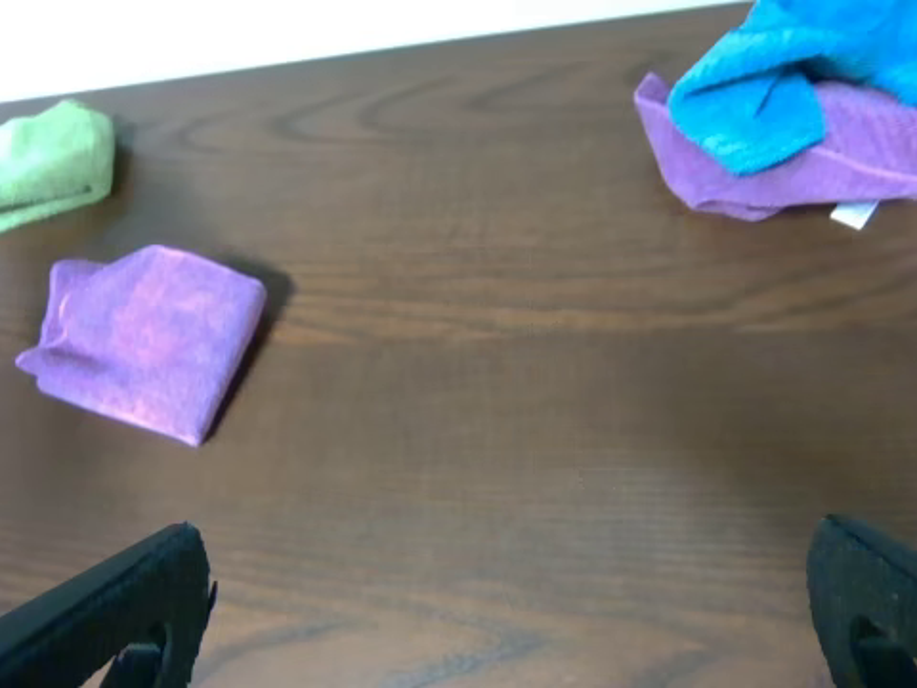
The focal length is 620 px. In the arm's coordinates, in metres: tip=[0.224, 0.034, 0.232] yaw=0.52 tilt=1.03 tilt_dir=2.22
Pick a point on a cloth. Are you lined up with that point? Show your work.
Cloth: at (149, 323)
Where the gripper would land if lowered vertically: below the image
Gap right in the image ≈ -0.282 m
Gap up in the image ≈ 0.217 m
Image right, in the arm's axes = (cos(yaw), sin(yaw)) = (cos(0.52), sin(0.52)) = (0.868, 0.497)
Image up, in the arm's axes = (-sin(yaw), cos(yaw)) = (-0.497, 0.868)
Move = gap right × image right + gap up × image up = -0.282 × (0.868, 0.497) + 0.217 × (-0.497, 0.868) = (-0.353, 0.048) m
Target = tip + move = (0.224, 0.034) + (-0.353, 0.048) = (-0.129, 0.082) m
Length of the move = √((-0.353)² + 0.048²) = 0.356 m
Lined up (within 0.02 m)? 0.356 ≥ 0.02, so no
